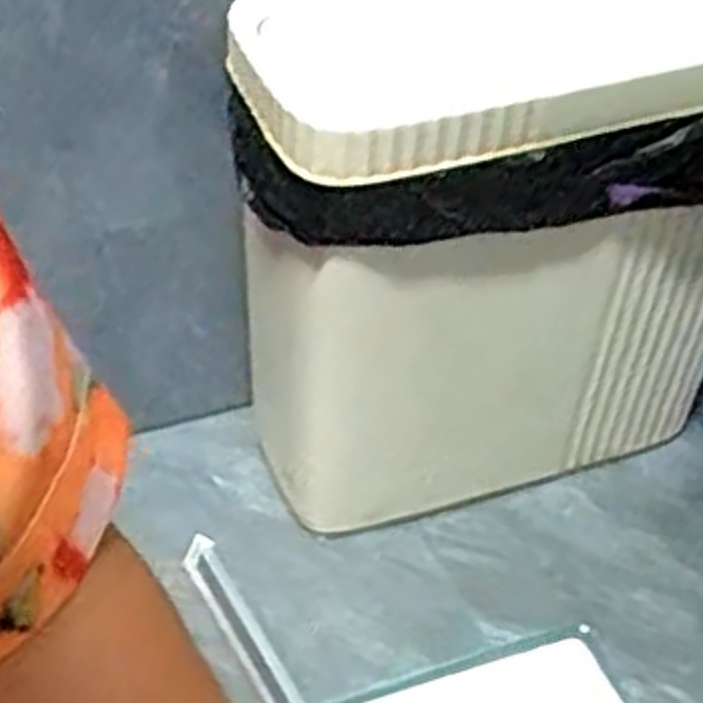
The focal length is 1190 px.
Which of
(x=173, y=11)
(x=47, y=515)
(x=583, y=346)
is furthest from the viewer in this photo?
(x=583, y=346)

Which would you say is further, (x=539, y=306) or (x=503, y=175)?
(x=539, y=306)

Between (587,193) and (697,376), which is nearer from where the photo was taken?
(587,193)

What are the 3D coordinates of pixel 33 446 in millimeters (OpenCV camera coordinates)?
(-73, 22, 266)

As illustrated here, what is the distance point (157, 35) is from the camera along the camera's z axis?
658 mm

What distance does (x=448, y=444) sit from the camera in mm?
733

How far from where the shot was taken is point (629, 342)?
73.5cm

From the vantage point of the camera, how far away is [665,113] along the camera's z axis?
1.980 ft

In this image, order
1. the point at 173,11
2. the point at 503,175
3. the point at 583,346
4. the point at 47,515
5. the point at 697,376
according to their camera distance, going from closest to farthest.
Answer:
1. the point at 47,515
2. the point at 503,175
3. the point at 173,11
4. the point at 583,346
5. the point at 697,376

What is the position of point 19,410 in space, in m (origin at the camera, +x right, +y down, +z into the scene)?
(-0.075, 0.013, 0.264)

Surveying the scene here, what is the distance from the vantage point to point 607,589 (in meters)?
0.740

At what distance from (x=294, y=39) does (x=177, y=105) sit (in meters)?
0.080

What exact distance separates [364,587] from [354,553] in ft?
0.081

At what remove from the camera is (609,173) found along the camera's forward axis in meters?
0.615

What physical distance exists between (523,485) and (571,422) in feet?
0.168

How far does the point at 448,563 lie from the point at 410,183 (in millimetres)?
265

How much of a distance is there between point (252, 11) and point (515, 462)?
0.326m

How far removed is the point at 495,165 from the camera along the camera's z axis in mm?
589

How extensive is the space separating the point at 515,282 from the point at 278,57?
17.1 cm

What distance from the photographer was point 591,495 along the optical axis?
0.789 m

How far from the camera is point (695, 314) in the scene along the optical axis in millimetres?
744

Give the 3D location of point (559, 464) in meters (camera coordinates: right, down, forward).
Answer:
(0.137, 0.076, 0.796)

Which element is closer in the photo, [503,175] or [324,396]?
[503,175]
